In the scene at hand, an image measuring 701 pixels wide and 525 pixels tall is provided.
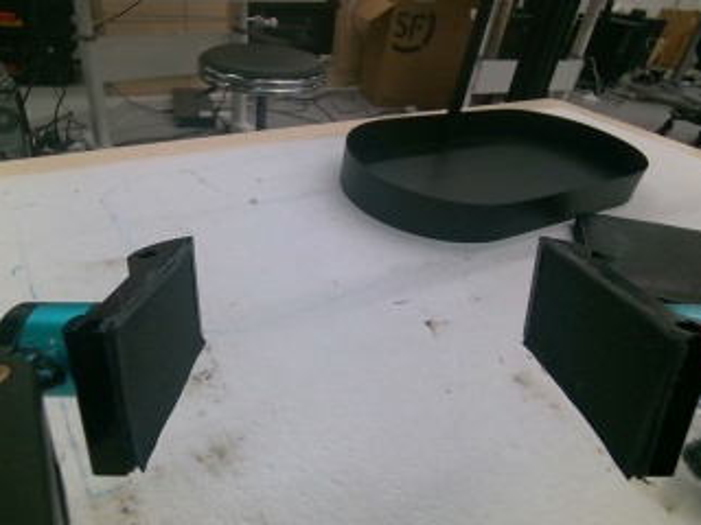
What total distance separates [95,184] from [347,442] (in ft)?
0.840

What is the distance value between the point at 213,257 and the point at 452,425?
0.524 feet

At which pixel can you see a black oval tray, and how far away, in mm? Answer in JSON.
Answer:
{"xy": [496, 167], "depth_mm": 450}

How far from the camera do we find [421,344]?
0.241 metres

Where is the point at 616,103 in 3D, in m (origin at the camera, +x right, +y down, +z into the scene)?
(1.868, -1.119, 3.442)

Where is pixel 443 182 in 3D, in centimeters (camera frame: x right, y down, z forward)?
(7.8, -6.7, 40.5)

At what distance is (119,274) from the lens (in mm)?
250

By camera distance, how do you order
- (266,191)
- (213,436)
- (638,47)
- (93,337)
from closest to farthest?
(93,337)
(213,436)
(266,191)
(638,47)

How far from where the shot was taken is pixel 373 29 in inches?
100.87

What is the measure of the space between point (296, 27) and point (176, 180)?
8.205 feet

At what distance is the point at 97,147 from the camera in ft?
5.405

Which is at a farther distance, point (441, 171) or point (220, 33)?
point (220, 33)

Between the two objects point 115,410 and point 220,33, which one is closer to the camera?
point 115,410

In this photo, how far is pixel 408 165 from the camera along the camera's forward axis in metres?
0.422

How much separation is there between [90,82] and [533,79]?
1641mm

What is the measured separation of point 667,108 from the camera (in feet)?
11.369

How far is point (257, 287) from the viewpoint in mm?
258

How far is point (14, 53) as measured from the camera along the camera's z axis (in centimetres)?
215.5
